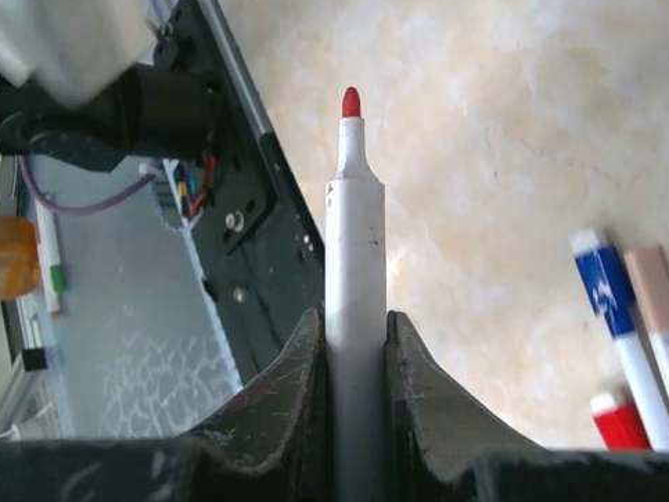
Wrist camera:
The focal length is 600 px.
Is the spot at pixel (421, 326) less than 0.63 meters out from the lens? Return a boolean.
True
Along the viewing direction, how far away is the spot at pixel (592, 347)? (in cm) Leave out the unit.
23.1
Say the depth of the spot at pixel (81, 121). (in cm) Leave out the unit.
35.2
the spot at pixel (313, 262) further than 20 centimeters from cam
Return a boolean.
True
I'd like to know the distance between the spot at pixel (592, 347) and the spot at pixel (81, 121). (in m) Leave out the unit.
0.297
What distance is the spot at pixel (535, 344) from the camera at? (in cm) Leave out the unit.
25.1
